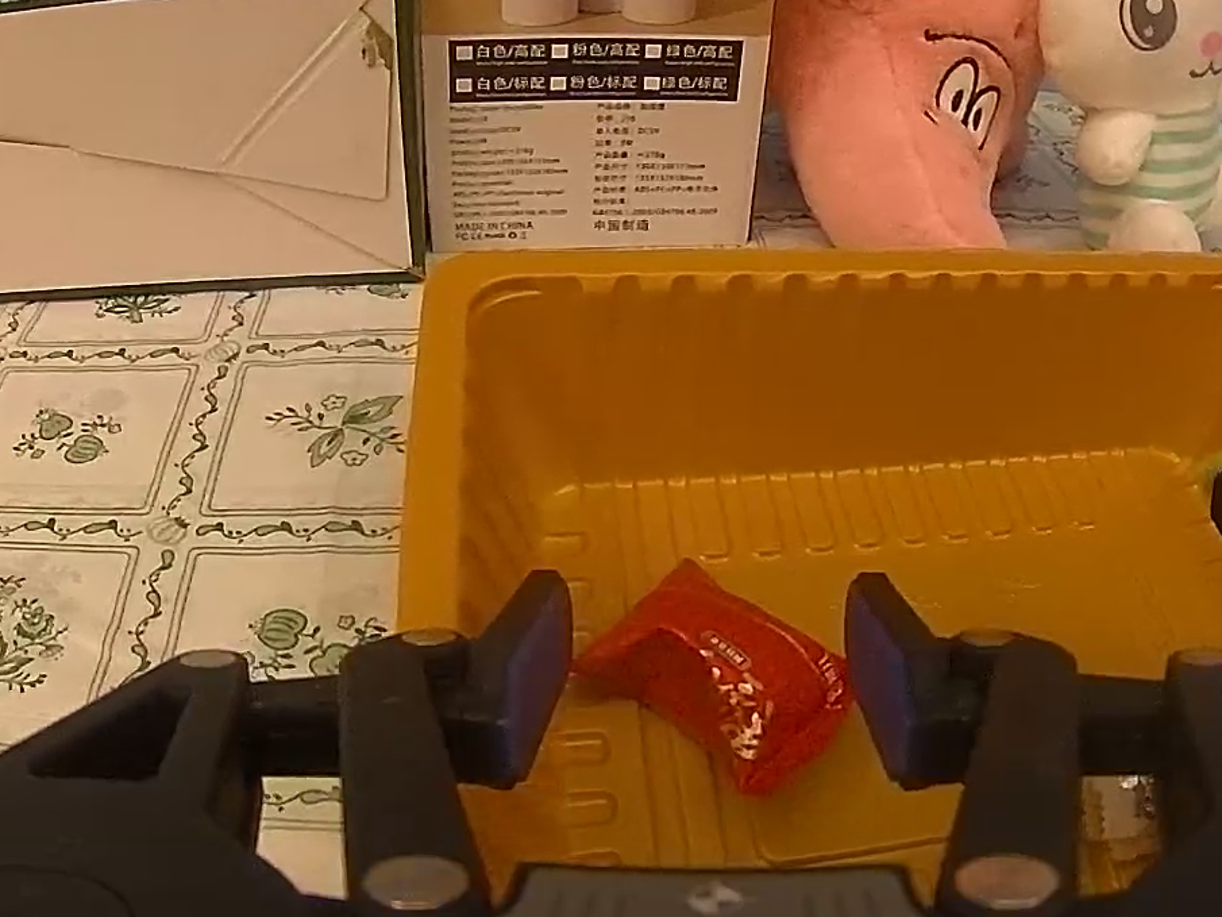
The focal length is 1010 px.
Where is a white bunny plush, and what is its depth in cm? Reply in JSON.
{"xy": [1151, 49], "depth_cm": 37.3}
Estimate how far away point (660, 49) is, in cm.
36.5
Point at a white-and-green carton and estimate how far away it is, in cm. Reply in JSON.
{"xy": [105, 143], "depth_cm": 31.8}
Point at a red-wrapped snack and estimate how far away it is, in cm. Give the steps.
Position in the image: (720, 689)
Edges: (682, 731), (765, 612)
Size in the image = sqrt((765 - 682)^2 + (731 - 612)^2) = 145 px
Actual size ≈ 3.4 cm
Depth = focal length * actual size / size in the image = 1010 * 3.4 / 145 = 23.7 cm
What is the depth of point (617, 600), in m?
0.266
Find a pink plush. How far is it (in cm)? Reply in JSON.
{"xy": [902, 64], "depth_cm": 39.1}
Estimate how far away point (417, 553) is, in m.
0.194
